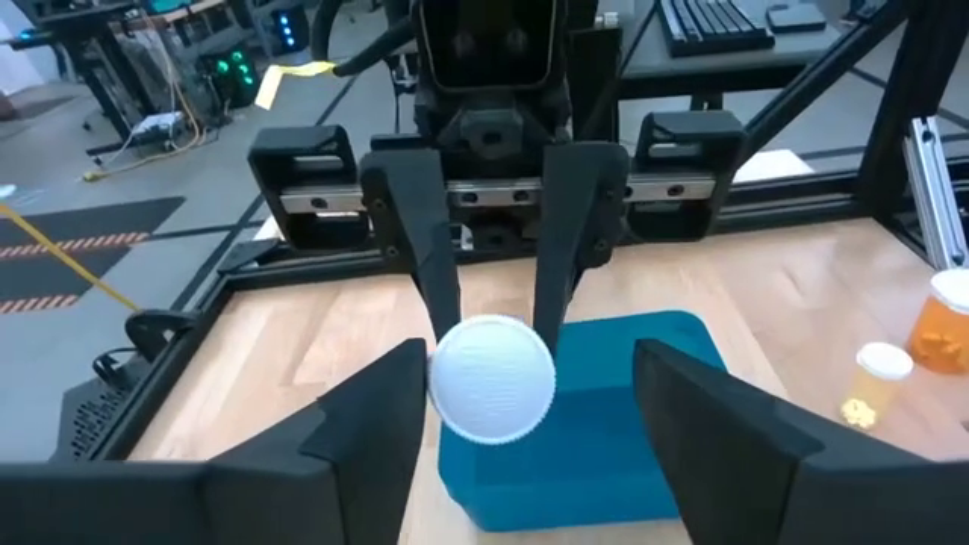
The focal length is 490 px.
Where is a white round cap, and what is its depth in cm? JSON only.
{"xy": [492, 365], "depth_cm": 9.8}
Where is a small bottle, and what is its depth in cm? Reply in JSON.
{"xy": [940, 333], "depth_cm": 34.8}
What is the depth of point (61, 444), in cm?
78.3
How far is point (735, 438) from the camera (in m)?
0.070
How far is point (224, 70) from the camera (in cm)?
420.8
